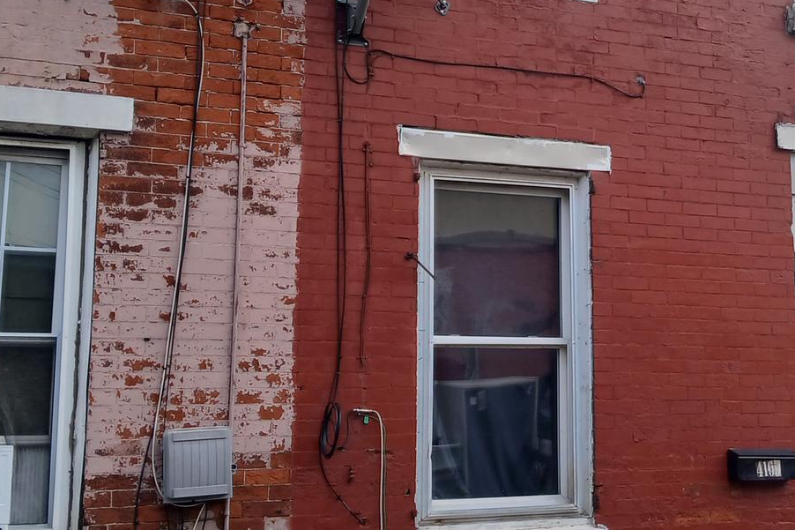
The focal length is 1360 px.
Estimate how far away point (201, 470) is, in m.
5.62
